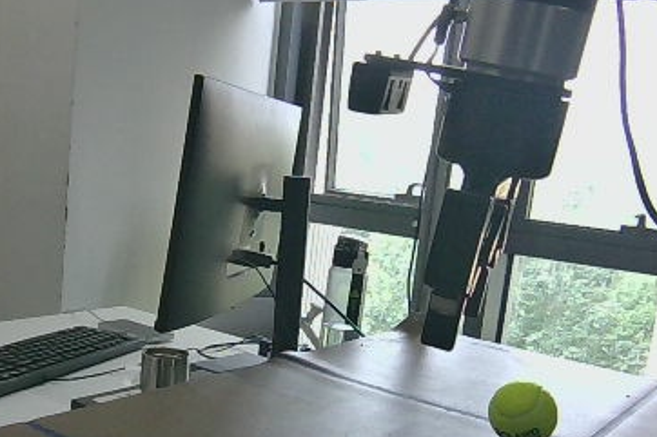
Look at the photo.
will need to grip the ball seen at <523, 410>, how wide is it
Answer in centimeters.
6.5
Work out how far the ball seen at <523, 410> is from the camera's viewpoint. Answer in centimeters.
83.7
